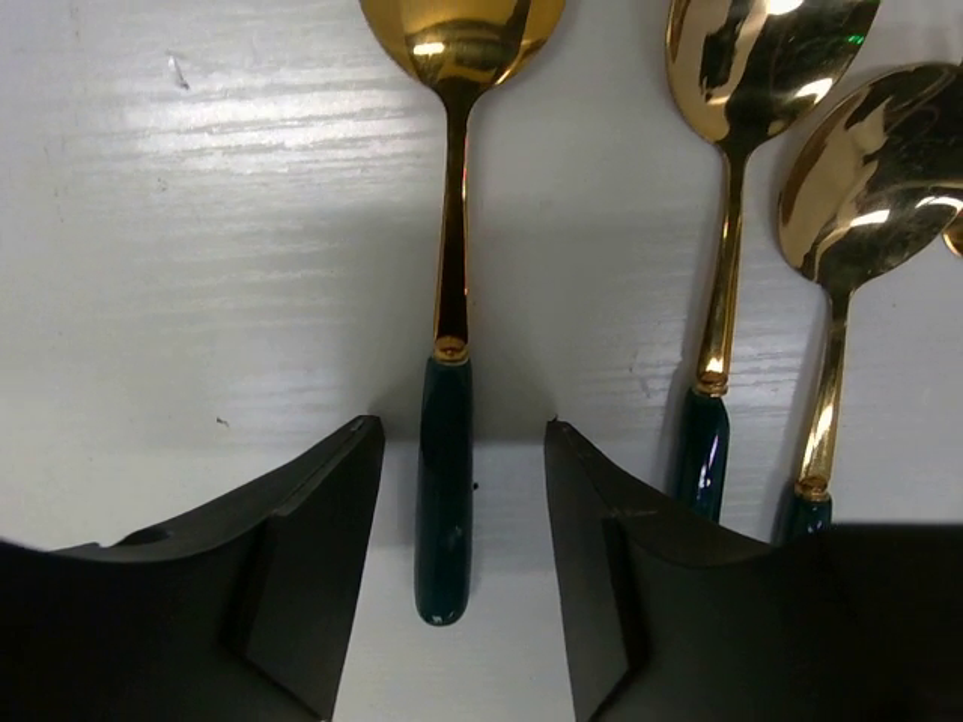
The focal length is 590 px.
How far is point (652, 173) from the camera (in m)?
0.125
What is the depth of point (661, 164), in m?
0.125
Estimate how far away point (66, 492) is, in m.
0.158
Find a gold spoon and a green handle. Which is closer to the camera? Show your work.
Gold spoon: pixel (874, 187), depth ≈ 11.2 cm
Green handle: pixel (443, 534), depth ≈ 15.1 cm
Comparison: 11.2 < 15.1
Answer: gold spoon
